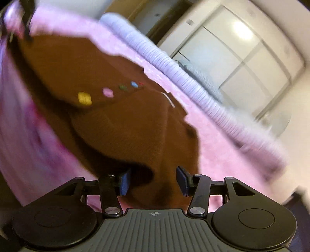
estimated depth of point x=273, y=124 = 1.41 m
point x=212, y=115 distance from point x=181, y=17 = 1.90 m
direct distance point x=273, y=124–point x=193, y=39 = 1.66 m
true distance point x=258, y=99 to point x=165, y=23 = 2.17 m
